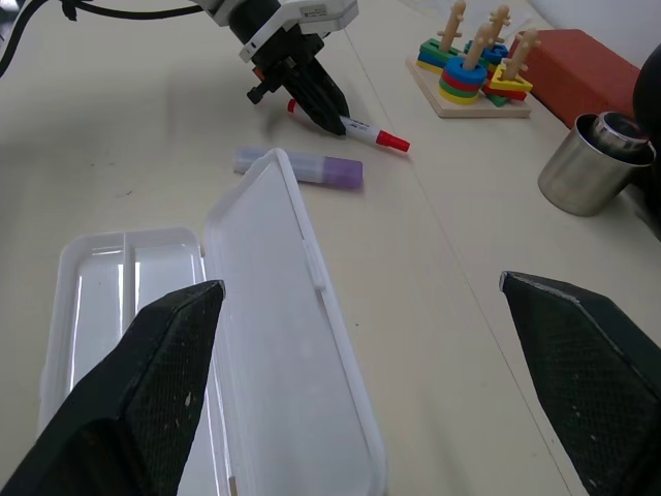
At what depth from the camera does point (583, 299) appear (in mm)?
76

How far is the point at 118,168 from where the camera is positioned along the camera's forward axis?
331mm

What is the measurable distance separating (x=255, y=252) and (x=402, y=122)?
0.283m

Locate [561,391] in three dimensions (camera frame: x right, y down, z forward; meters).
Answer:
(0.045, 0.028, 0.078)

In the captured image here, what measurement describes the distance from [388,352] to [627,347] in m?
0.217

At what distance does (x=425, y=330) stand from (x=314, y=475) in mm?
147

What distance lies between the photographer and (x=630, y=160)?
37.1 centimetres

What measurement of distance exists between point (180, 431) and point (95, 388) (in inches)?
0.77

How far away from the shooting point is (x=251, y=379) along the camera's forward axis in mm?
218

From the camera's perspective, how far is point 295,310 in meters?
0.201

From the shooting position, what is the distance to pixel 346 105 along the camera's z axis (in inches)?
16.21

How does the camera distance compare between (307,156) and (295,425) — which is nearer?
(295,425)

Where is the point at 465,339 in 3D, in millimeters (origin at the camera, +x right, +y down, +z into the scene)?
(100, 65, 293)

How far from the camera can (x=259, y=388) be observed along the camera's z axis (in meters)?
0.211

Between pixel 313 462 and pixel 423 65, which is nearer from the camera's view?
pixel 313 462

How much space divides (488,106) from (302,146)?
9.96 inches

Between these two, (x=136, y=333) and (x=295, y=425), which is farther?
(x=295, y=425)

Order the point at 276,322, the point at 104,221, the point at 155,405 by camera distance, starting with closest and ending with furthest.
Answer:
the point at 155,405 → the point at 276,322 → the point at 104,221

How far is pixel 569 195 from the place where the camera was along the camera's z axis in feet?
1.311

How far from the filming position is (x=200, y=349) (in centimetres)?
8.6

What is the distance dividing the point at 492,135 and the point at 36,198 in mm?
453

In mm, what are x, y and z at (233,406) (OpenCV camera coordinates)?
(-51, 88, 226)

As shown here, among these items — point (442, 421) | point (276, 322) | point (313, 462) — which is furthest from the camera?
point (442, 421)
